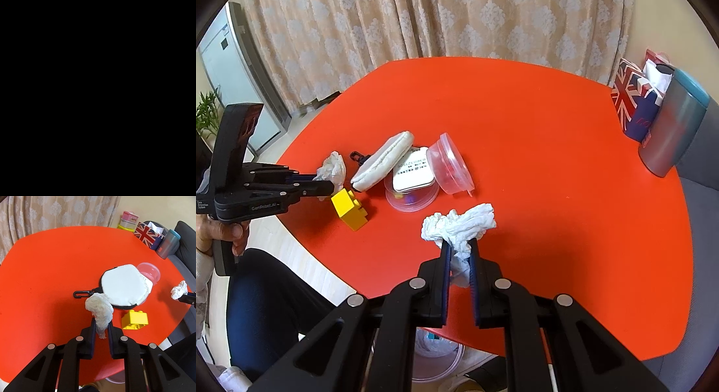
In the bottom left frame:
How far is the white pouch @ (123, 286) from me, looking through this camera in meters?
0.147
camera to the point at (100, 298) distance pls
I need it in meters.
0.114
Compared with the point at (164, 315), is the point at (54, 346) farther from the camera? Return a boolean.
False
